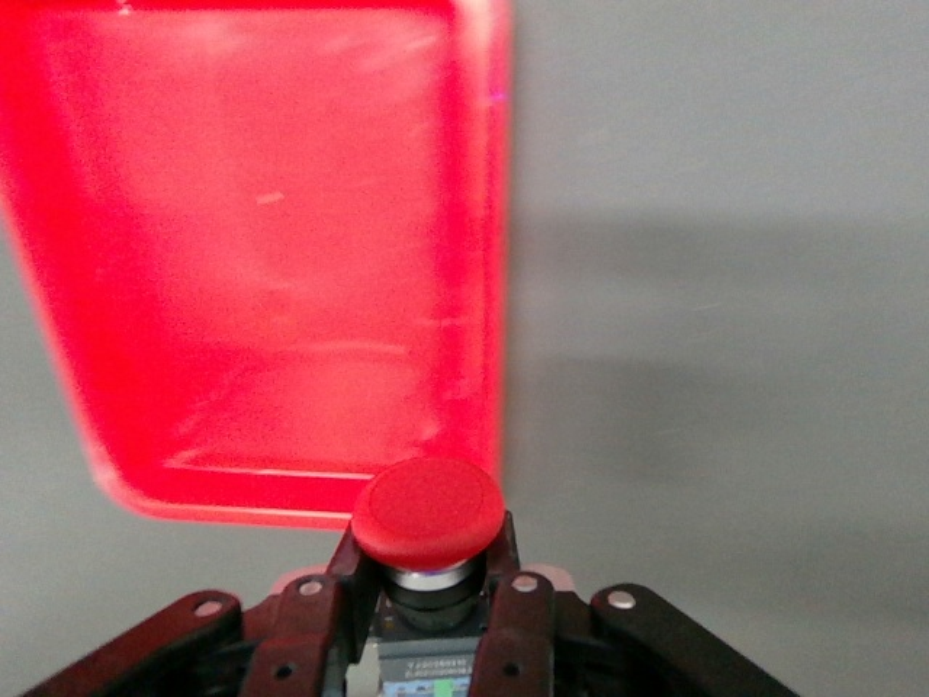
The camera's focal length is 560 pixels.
| gripper opening for the red-capped button | 4 centimetres |
| estimated 3D distance, the red-capped button @ (x=427, y=514) to the red tray @ (x=253, y=196) | 25 centimetres |
| camera-to-red tray distance | 31 centimetres |
